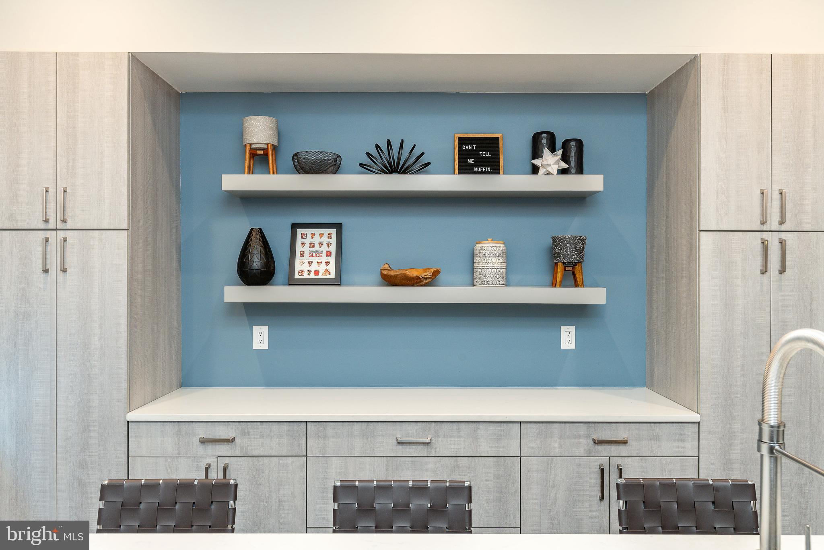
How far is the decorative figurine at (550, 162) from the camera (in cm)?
313.6
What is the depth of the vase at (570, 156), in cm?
323.6
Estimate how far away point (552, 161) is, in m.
3.064
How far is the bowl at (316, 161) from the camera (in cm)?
320.0
